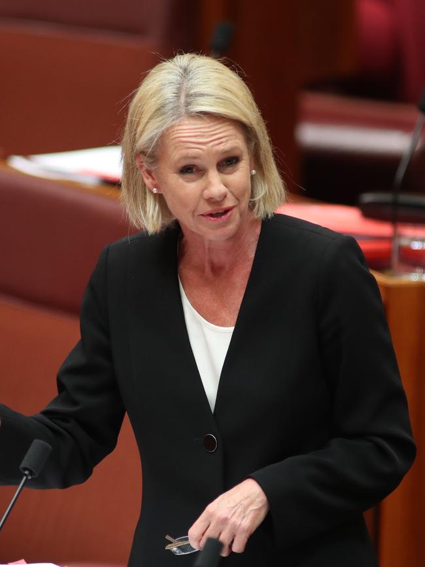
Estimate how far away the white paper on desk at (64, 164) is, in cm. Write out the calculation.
Edge pixels: (10, 167), (122, 159)
True size ≈ 18.2 cm
Size in pixels = √((122 − 10)² + (167 − 159)²) = 112 px
Focal length ≈ 7070 px
Depth = focal length × true size / size in pixels = 7070 × 18.2 / 112 = 1148.9 cm
